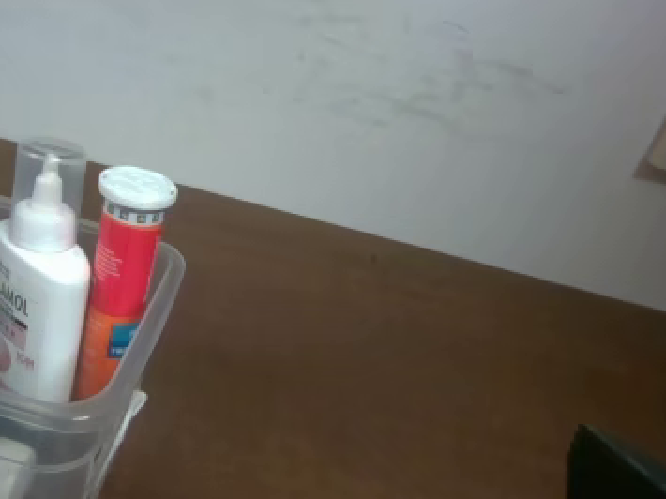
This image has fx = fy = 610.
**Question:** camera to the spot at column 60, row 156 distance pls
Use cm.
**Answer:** 24.7

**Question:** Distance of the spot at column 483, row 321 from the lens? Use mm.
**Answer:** 545

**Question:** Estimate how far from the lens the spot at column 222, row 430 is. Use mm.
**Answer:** 336

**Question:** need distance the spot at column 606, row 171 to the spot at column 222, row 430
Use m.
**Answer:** 0.446

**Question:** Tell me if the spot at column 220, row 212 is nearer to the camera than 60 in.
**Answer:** Yes

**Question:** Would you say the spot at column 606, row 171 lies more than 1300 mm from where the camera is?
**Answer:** No

